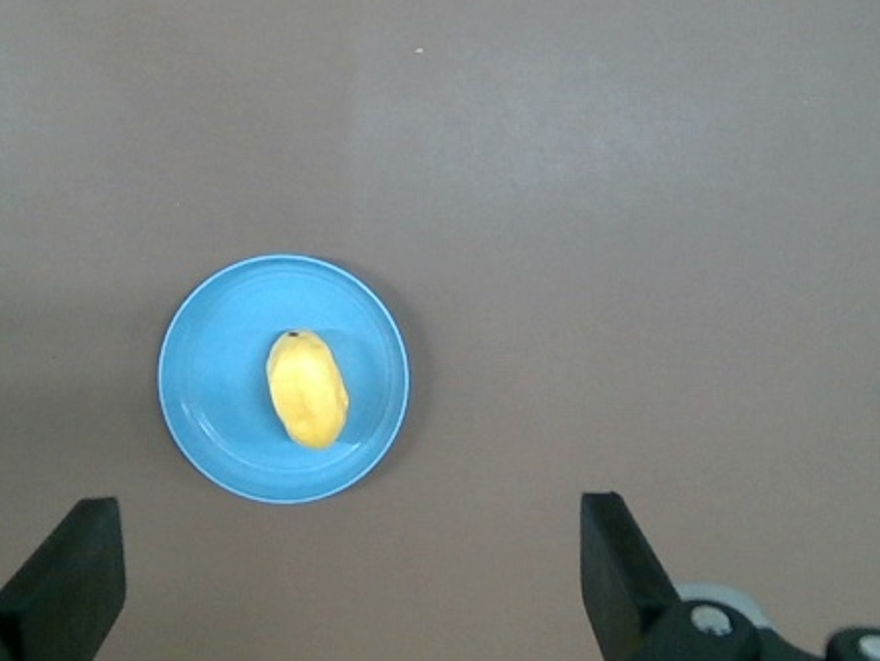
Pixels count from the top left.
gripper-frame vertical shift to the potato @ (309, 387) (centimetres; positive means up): -10.6
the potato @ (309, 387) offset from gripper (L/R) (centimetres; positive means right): -5.5
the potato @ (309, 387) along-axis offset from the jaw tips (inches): 15.7
